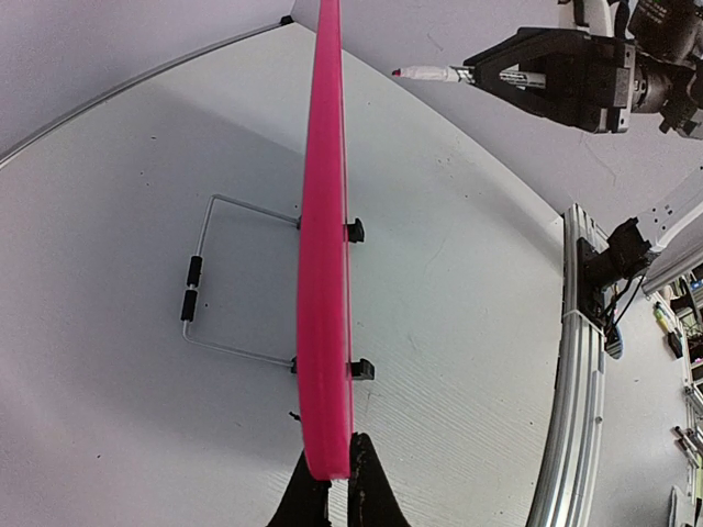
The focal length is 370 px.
[request] Please tell me the depth of point x=31, y=381 as seen from the camera. (Unit: cm) Answer in a sentence.
[reply] In this image, the depth of point x=31, y=381 is roughly 21.3 cm.
[request] Which is closer: point x=199, y=277, point x=510, y=421? Answer in a sentence.
[reply] From the camera's viewpoint, the closer of point x=199, y=277 and point x=510, y=421 is point x=199, y=277.
[request] What depth would a depth sensor at the camera report for point x=78, y=395 (cm)? Answer in a sentence.
[reply] The estimated depth of point x=78, y=395 from the camera is 22.8 cm.
[request] Find the real distance, not the image one, between point x=616, y=390 and point x=78, y=395. (Unit: cm) Answer in a sentence.
[reply] The straight-line distance between point x=616, y=390 and point x=78, y=395 is 72.9 cm.
[request] How far back from the lens is point x=465, y=253 (cm)? Answer in a sentence.
[reply] Relative to the camera, point x=465, y=253 sits at a depth of 49.3 cm.
[request] 20 cm: is point x=540, y=321 farther than that from the camera?
[reply] yes
[request] How far is it from point x=465, y=253 over to point x=510, y=421 (cm)? Answer in a sentence.
[reply] The distance of point x=465, y=253 from point x=510, y=421 is about 22.9 cm.
